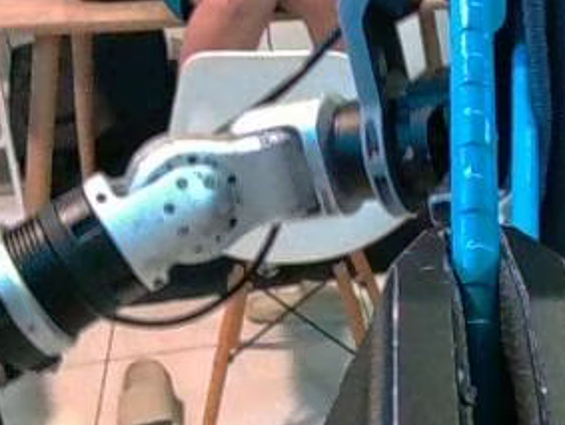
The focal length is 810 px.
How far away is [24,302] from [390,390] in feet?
1.040

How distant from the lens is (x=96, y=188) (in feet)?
1.231

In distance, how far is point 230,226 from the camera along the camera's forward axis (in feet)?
1.221

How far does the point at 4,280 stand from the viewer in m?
0.367

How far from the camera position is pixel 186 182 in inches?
14.24

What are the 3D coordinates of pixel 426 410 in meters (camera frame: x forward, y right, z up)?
(0.071, 0.013, -0.017)

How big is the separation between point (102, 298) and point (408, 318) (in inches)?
12.04

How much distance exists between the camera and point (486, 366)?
8.8cm

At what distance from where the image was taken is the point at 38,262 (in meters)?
0.367

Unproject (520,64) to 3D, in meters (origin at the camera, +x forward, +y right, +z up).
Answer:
(0.129, 0.040, 0.025)

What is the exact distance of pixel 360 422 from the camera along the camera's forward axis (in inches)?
2.88

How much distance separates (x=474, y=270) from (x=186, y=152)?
0.285 meters

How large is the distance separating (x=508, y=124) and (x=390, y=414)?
0.243 feet

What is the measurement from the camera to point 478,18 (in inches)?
4.28

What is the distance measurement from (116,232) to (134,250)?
0.011 metres

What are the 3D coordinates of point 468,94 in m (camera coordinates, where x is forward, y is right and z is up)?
(0.105, 0.025, 0.016)

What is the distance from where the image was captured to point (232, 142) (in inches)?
14.41
